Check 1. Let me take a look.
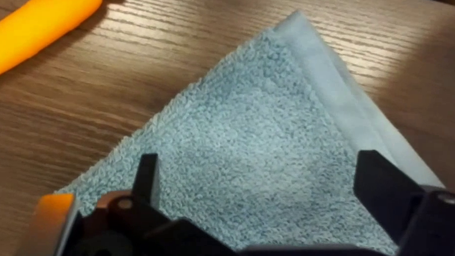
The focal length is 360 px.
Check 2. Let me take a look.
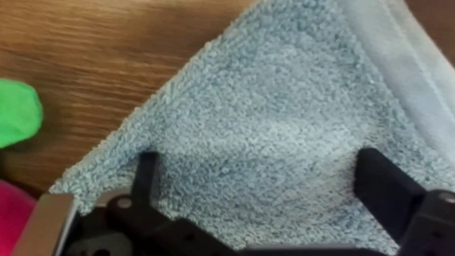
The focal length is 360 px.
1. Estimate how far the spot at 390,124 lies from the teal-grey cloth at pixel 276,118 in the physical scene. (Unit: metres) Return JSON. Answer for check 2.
{"value_m": 0.052}
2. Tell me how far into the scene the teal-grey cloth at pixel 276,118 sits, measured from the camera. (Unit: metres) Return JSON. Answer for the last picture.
{"value_m": 0.164}
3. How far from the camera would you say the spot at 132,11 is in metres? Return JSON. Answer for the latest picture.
{"value_m": 0.162}
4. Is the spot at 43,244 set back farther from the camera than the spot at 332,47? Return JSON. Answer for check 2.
{"value": false}
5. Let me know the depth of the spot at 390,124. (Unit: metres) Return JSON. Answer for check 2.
{"value_m": 0.170}
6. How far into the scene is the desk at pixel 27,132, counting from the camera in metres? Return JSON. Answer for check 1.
{"value_m": 0.190}
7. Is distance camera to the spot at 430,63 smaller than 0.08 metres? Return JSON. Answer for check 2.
{"value": false}
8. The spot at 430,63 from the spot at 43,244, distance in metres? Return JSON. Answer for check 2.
{"value_m": 0.171}
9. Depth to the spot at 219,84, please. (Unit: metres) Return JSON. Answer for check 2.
{"value_m": 0.159}
